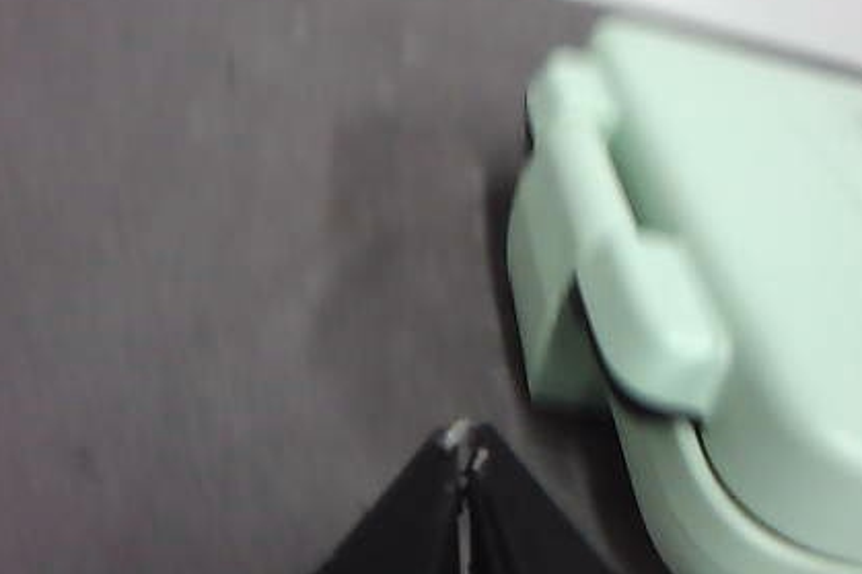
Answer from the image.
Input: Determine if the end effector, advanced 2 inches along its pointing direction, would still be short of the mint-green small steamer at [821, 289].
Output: yes
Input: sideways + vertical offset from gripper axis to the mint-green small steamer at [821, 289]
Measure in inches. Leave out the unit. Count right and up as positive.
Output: +3.8, -1.3
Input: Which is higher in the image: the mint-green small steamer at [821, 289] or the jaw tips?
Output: the mint-green small steamer at [821, 289]
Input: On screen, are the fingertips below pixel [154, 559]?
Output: no
